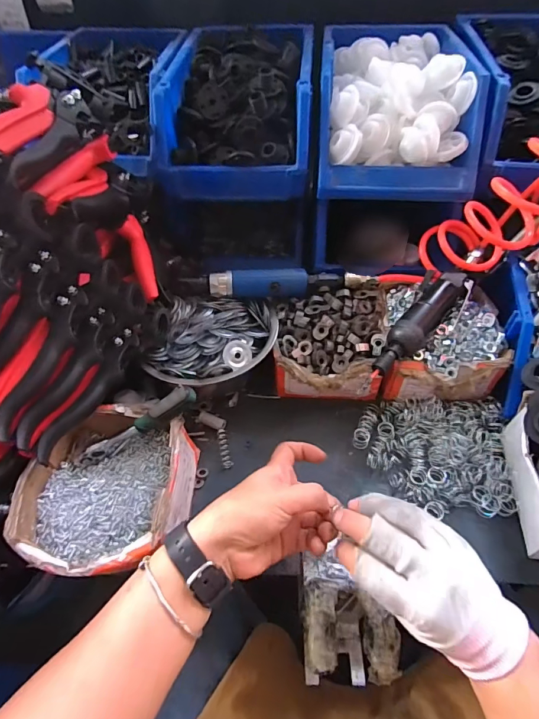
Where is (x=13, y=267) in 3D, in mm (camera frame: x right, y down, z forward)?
(-240, -86, 368)

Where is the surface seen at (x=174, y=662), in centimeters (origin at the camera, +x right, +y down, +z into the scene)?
(-6.8, 21.5, 27.9)

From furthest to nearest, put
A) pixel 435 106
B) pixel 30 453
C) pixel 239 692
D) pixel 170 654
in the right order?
pixel 435 106, pixel 239 692, pixel 30 453, pixel 170 654

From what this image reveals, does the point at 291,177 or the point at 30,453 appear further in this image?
the point at 291,177

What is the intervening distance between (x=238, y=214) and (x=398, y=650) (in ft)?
2.281

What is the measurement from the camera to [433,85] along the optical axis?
0.502 meters

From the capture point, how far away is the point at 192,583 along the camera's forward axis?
0.929 ft

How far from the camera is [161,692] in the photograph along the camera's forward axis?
0.910 ft

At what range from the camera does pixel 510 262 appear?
51.6 cm

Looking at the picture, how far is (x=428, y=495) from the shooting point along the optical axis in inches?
16.55

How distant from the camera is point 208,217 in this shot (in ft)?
2.405

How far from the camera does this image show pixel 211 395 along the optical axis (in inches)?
19.90

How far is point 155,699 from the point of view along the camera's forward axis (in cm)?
27.3

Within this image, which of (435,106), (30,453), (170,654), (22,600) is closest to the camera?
(170,654)

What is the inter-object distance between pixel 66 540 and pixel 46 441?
0.309 feet

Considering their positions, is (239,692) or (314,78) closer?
(239,692)

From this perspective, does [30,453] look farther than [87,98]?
No

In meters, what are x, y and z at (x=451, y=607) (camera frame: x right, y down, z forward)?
(0.121, 0.164, 0.260)

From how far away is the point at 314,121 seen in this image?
50.2 centimetres

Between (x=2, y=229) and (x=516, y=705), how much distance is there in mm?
552

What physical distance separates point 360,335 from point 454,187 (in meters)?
0.219

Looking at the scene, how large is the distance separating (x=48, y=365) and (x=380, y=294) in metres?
0.406

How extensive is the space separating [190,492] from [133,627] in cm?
14.7
